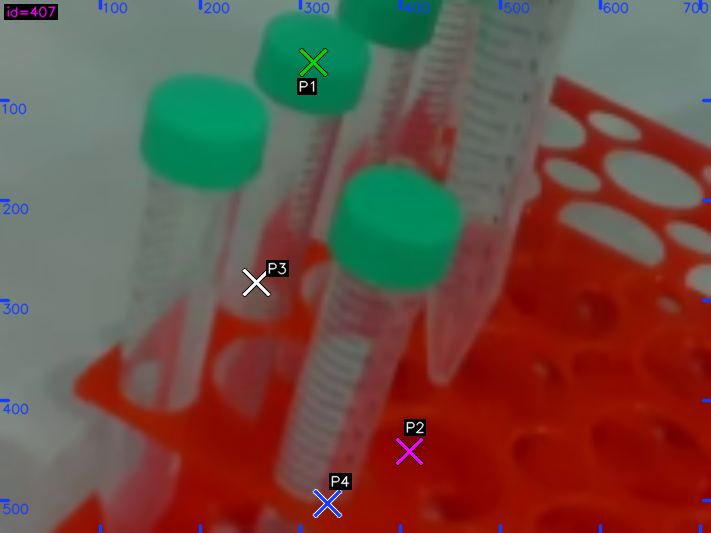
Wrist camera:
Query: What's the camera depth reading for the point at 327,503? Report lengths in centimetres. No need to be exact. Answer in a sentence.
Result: The camera sees the point at 327,503 at a depth of 27 centimetres.
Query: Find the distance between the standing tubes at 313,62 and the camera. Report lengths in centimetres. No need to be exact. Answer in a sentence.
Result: The standing tubes at 313,62 appears at a camera distance of 26 centimetres.
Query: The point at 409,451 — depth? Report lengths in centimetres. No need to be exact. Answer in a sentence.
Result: The point at 409,451 has a depth from the camera of 29 centimetres.
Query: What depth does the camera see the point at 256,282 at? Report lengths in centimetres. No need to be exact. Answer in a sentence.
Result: The point at 256,282 appears at a camera distance of 30 centimetres.
